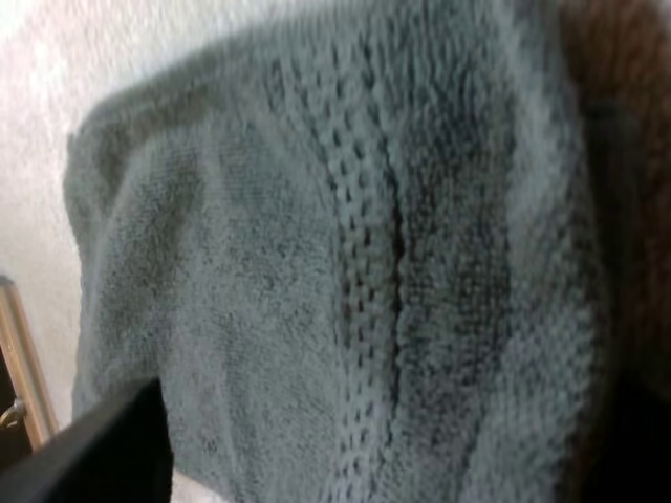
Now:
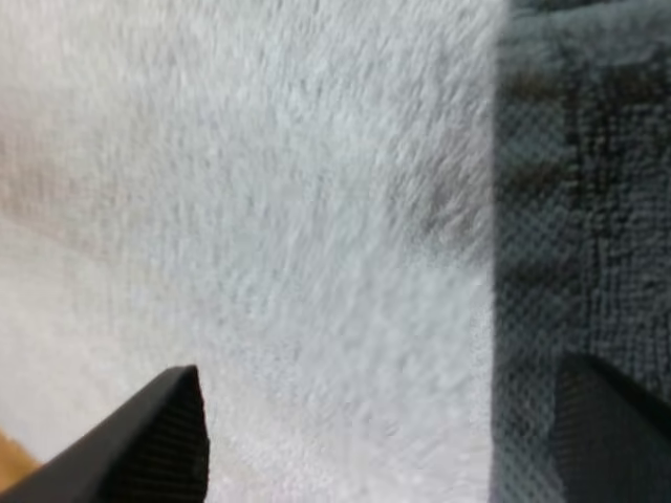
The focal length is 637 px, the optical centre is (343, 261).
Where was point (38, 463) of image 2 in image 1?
out of view
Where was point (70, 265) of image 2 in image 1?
hidden
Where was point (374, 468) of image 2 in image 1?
out of view
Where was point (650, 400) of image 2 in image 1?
on the gripper
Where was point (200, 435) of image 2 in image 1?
on the gripper
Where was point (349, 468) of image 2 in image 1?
out of view
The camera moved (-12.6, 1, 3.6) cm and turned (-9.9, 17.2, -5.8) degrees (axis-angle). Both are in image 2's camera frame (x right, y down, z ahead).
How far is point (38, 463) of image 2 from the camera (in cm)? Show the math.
Match in image 1: out of view, so can't triangulate
Depth by eye ~ 42.8 cm
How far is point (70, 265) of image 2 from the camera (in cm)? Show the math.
Match in image 1: hidden, so can't triangulate
Depth by eye ~ 31.5 cm
